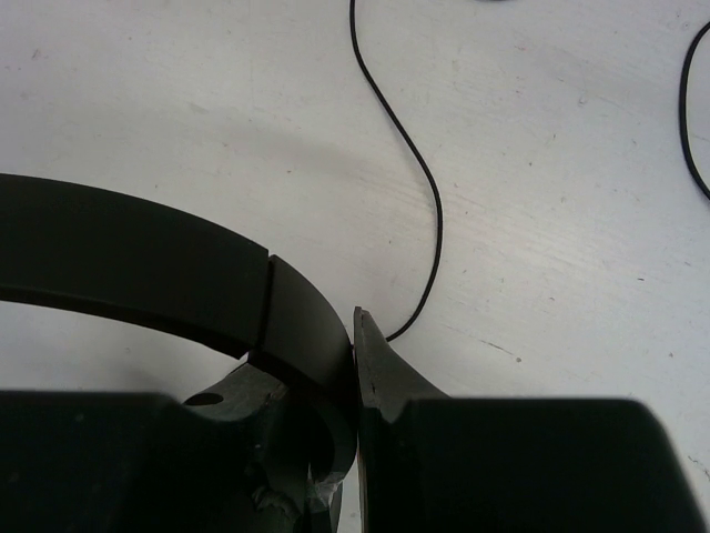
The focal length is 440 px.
The range from the camera to the point at <118, 104> is 24.0 centimetres.
The distance from the camera to the point at <560, 193> is 21.5 centimetres.
The camera sees the point at <689, 251> at a depth of 20.9 centimetres.
In camera coordinates, the point at <191, 191> has a depth of 23.7 centimetres.
